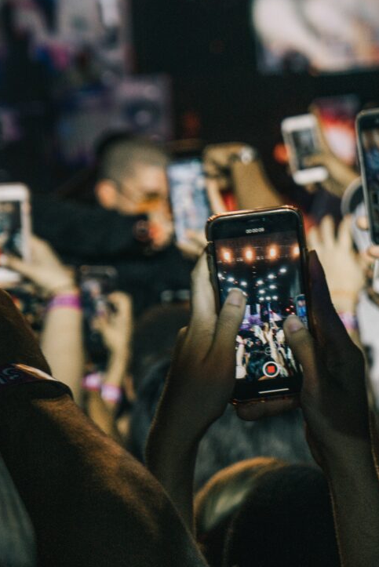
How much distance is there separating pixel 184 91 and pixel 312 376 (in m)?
7.68

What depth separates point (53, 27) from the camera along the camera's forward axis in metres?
8.62

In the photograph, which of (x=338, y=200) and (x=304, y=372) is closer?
(x=304, y=372)

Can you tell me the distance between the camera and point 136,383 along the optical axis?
275cm

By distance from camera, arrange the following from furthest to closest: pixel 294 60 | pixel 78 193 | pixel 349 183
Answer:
pixel 294 60 → pixel 78 193 → pixel 349 183

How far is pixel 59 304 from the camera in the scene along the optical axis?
223 centimetres

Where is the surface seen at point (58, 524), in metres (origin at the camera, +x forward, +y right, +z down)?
(1.05, -0.14, 0.26)

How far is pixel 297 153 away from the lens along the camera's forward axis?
3.42 meters

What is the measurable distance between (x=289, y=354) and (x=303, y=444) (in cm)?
96

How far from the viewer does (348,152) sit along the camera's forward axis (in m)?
8.58

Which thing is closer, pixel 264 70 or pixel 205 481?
pixel 205 481

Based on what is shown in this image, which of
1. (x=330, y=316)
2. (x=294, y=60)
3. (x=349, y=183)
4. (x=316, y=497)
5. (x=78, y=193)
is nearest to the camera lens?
(x=330, y=316)

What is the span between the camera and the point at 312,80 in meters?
8.54

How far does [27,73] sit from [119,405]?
20.6ft

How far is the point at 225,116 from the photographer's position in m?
8.64

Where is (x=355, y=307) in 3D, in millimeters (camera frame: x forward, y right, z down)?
(2592, 472, 67)

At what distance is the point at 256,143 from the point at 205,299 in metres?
7.37

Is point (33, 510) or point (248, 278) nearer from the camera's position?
point (33, 510)

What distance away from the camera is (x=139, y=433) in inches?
96.8

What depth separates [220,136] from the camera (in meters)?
8.62

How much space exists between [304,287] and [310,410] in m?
0.22

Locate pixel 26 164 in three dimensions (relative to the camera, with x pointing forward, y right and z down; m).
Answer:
(8.73, -1.54, -1.14)

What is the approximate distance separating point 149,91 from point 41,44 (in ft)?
3.66
